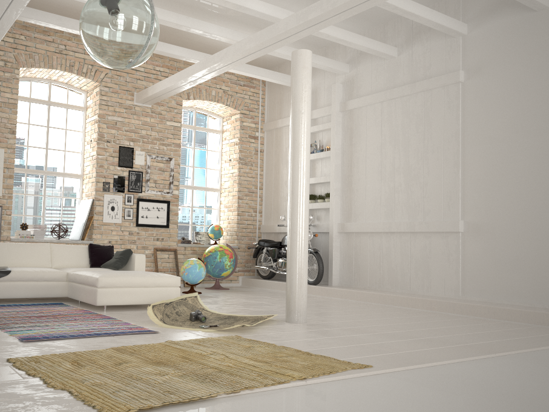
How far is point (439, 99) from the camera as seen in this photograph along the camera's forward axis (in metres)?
8.79

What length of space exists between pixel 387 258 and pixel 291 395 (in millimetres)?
6413

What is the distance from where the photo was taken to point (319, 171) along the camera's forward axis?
35.1ft

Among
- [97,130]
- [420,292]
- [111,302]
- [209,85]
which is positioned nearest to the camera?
[111,302]

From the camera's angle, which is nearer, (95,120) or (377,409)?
(377,409)

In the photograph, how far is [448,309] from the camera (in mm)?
7781

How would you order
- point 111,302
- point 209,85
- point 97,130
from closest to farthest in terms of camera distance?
point 111,302
point 97,130
point 209,85

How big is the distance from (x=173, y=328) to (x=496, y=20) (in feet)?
20.9

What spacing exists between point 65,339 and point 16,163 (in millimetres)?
5946

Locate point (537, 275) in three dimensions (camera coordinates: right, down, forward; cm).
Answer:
(338, 91, 753)

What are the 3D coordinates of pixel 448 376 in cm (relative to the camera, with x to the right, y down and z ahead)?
(120, 118, 392)

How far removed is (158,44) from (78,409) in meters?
7.52

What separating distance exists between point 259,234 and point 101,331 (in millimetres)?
7117

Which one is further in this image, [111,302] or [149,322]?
[111,302]

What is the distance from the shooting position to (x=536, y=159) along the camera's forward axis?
764cm

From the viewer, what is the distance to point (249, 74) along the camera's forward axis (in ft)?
33.8

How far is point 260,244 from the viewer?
11.1 meters

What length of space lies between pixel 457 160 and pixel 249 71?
4.07 m

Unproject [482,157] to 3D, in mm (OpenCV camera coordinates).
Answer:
(2955, -697, 8215)

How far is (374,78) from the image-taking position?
9.80m

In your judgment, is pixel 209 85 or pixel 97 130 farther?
pixel 209 85

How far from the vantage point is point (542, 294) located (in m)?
7.46

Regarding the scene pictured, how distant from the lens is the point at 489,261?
802cm
